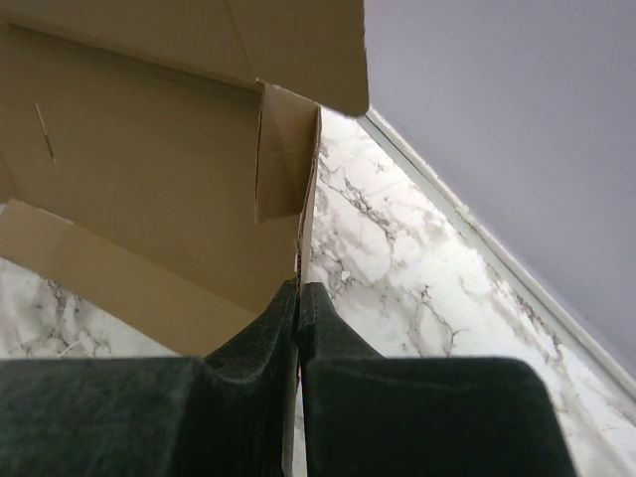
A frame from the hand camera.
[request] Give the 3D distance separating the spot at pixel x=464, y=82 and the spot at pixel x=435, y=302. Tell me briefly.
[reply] 9.0 inches or so.
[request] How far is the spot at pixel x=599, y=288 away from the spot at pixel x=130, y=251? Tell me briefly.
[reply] approx 17.1 inches
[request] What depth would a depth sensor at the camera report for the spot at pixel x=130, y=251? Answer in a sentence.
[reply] It's 14.1 inches away.
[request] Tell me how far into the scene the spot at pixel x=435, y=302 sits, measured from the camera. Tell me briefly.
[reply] 15.3 inches.
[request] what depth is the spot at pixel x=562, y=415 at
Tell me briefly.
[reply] 13.1 inches.
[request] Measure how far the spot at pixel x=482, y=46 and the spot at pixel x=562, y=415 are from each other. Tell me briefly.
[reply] Close to 13.5 inches.
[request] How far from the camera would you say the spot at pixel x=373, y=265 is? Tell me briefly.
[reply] Depth: 16.1 inches.
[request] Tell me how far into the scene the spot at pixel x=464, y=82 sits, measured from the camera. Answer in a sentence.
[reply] It's 16.0 inches away.
